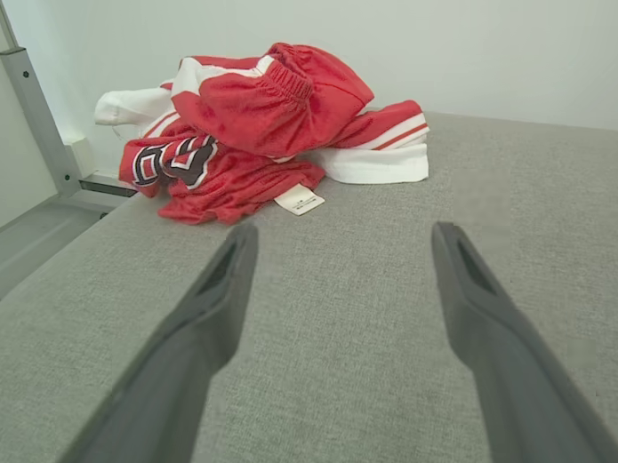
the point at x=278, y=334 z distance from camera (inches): 10.2
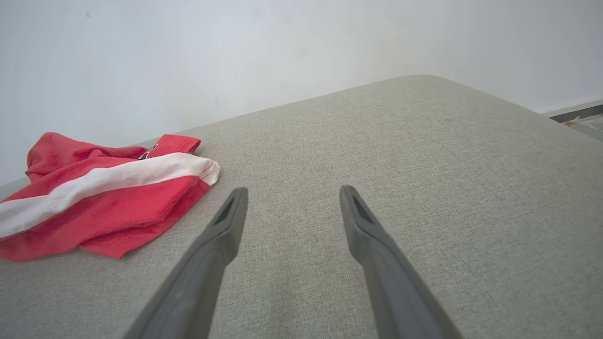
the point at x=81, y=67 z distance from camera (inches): 20.1
